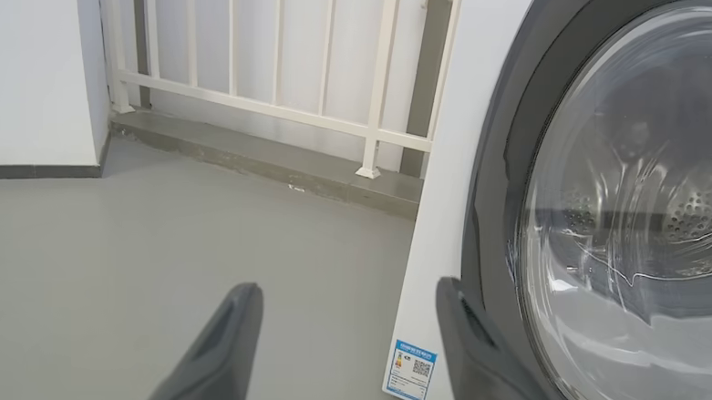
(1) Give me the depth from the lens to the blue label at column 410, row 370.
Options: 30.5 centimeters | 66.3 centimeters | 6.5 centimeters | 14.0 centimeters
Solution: 66.3 centimeters
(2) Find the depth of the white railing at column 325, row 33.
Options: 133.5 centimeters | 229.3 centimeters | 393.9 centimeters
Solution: 133.5 centimeters
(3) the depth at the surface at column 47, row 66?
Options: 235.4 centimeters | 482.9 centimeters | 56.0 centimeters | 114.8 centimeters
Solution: 114.8 centimeters
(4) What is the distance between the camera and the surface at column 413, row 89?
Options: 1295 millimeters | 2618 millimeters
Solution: 1295 millimeters
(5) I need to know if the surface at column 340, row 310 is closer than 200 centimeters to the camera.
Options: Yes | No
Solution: Yes
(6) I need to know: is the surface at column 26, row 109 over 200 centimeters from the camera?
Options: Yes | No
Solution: No
